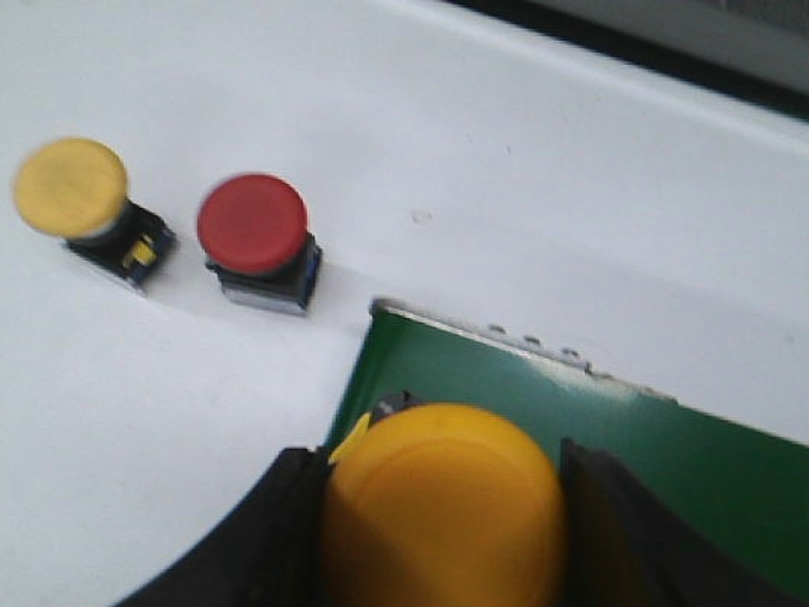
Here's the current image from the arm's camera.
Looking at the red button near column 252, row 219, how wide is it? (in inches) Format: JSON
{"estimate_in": 1.5}
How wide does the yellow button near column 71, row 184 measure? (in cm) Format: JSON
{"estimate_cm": 3.7}
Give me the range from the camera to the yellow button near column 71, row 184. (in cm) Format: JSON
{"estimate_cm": 25.6}
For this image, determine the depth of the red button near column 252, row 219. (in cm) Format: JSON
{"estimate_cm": 25.8}
